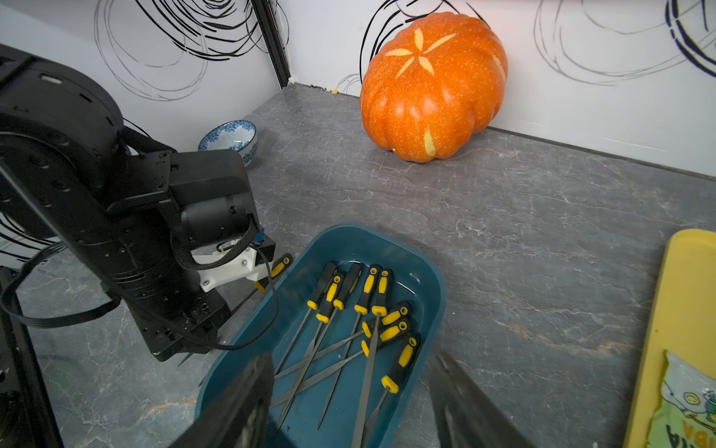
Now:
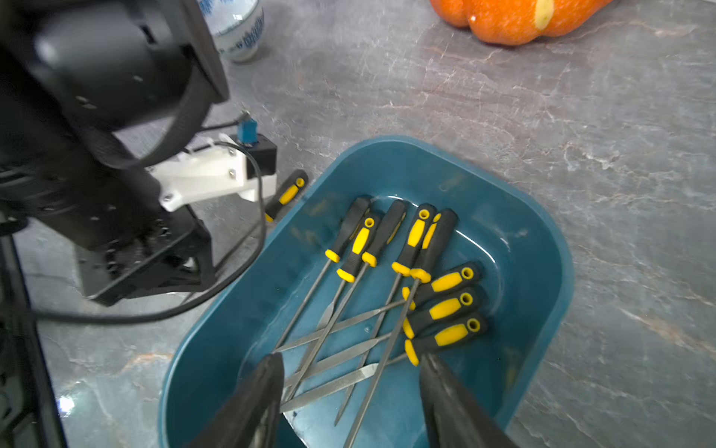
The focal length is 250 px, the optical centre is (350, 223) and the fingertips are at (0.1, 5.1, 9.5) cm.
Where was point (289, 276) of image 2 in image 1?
[282, 323]
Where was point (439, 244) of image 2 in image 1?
[385, 290]
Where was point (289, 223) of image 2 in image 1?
[280, 286]
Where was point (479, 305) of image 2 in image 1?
[411, 329]
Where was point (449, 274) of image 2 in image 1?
[393, 313]
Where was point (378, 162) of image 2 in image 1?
[341, 239]
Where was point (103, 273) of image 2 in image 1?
[163, 337]
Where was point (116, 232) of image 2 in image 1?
[174, 307]
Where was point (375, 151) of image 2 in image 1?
[338, 232]
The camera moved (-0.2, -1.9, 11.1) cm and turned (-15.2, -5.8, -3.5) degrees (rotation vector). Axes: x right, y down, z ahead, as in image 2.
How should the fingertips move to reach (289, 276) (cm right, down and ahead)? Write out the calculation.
In image 1: (282, 323)
Lens distortion: small, but non-square pixels can throw off triangulation
Estimated depth ≈ 21.1 cm
Right of the camera ≈ -5.2 cm
Down from the camera ≈ 4.1 cm
From the fingertips = (right, down, depth) − fingertips = (-5.2, 4.1, 21.1) − (0.1, 5.1, 9.5) = (-5.3, -1.0, 11.6) cm
Is that point where the fingertips would close? no
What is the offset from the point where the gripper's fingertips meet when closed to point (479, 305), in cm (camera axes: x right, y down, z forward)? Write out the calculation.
In image 1: (411, 329)
Lens distortion: small
Corrected for the turn = (411, 329) rotated by (15.2, 5.8, 3.5) degrees = (429, 263)
Disparity in x = 429 − 479 = -50 px
Pixels from centre = 429 − 350 = 79 px
Depth = (focal length × move right − pixels from centre × move ahead) ÷ disparity = (250 × (-0.2) − 79 × 11.1) ÷ (-50) = (-50 − 876.9) ÷ (-50) = -926.9 ÷ (-50) = 18.5 cm
Right of the camera ≈ 9.5 cm
Down from the camera ≈ 5.7 cm
From the fingertips = (right, down, depth) − fingertips = (9.5, 5.7, 18.5) − (0.1, 5.1, 9.5) = (9.4, 0.6, 9.0) cm
Is that point where the fingertips would close? no
